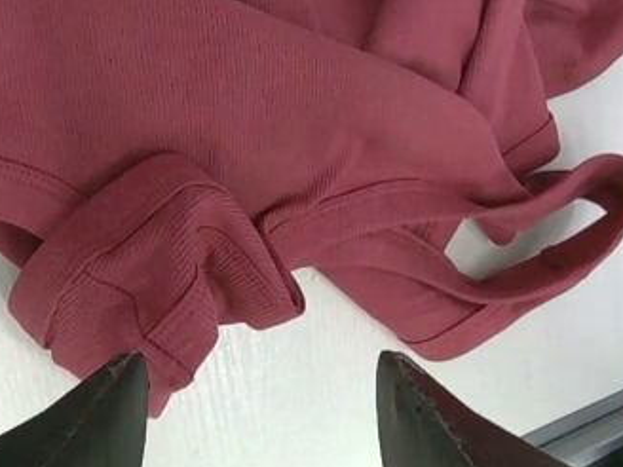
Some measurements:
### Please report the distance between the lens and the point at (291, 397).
33.8 centimeters.

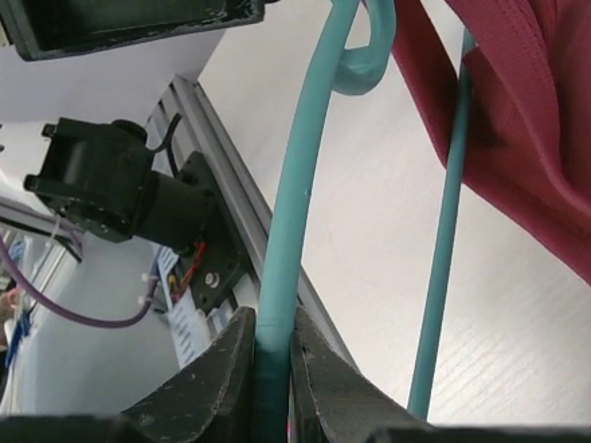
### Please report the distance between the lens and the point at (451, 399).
25.2 centimeters.

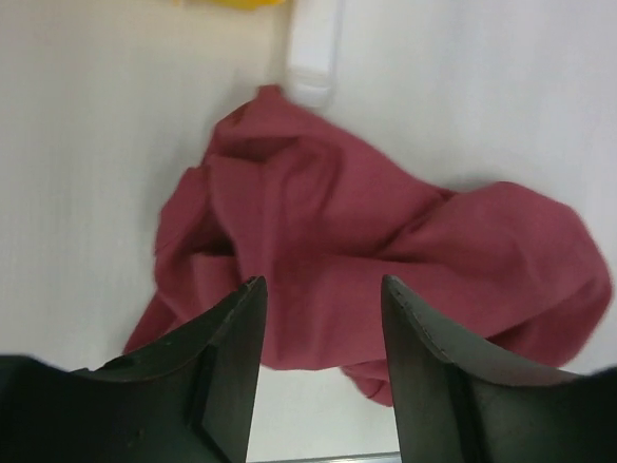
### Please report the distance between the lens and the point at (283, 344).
22.7 centimeters.

